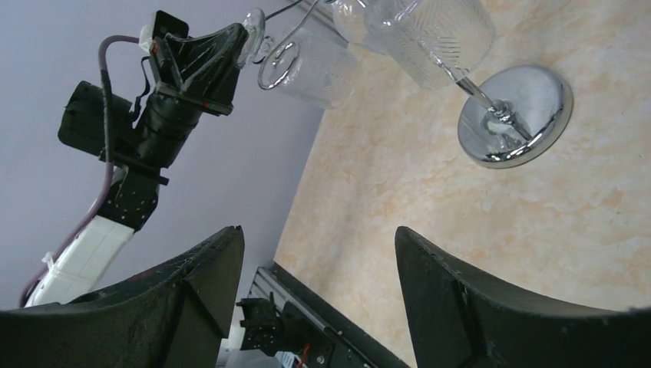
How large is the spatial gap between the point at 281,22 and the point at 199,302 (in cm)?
92.8

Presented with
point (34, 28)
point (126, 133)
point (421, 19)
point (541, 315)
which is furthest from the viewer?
point (34, 28)

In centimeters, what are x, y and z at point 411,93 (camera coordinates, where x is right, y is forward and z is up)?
(16.8, 64.9, 18.2)

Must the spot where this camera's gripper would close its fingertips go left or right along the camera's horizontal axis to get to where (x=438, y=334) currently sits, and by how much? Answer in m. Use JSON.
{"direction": "right", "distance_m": 0.036}

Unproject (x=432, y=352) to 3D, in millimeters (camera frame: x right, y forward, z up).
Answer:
(32, 99, -50)

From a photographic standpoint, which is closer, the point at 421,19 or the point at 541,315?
the point at 541,315

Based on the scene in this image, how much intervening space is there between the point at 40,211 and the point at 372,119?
0.721 meters

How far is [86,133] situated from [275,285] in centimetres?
56.6

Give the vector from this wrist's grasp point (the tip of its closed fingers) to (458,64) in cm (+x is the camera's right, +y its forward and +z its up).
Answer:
(10.1, 9.3, 10.9)

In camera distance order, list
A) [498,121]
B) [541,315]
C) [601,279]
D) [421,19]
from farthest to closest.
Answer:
[498,121] → [601,279] → [421,19] → [541,315]

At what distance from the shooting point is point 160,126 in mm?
369

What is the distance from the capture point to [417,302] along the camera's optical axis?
0.114 meters

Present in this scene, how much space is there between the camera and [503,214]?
0.426 m

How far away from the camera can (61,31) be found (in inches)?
25.85

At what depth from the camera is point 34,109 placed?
2.134ft

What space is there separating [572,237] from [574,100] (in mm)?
170

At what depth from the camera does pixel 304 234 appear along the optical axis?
804mm

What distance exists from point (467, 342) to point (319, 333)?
0.601m

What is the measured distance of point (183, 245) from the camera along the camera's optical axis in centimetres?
82.8

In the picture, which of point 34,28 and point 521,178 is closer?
point 521,178

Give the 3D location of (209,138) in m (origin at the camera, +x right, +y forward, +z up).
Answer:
(-0.292, 0.830, 0.120)

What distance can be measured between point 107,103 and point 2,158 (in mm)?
475

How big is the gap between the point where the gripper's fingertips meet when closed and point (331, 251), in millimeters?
560

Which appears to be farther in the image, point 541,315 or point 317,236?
point 317,236

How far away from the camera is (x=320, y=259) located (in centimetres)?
71.8

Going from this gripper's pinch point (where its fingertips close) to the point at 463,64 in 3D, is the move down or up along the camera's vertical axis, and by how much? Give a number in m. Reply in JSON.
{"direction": "up", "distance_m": 0.110}

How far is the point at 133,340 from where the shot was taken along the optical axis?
0.064 metres
